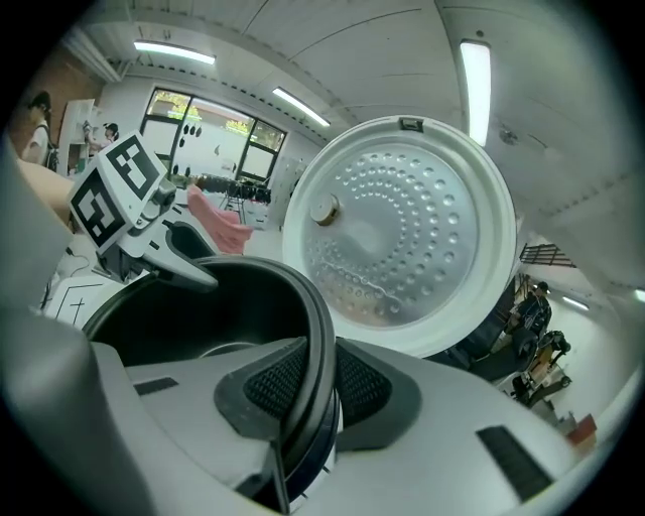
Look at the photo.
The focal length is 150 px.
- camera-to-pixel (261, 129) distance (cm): 286
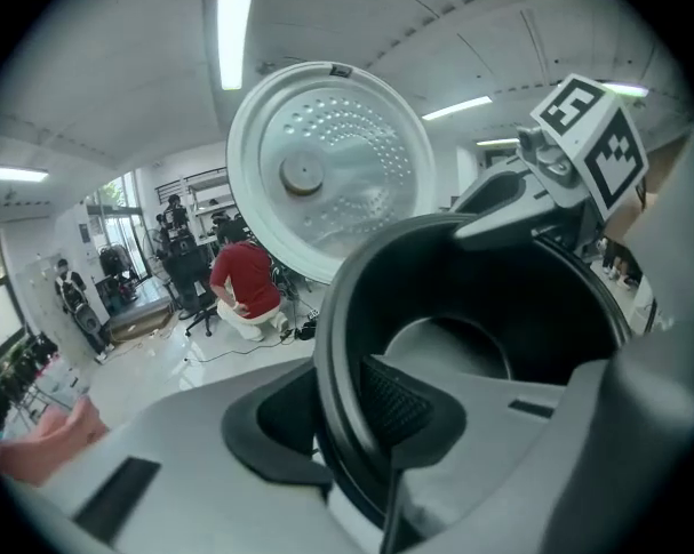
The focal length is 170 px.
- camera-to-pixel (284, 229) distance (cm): 15
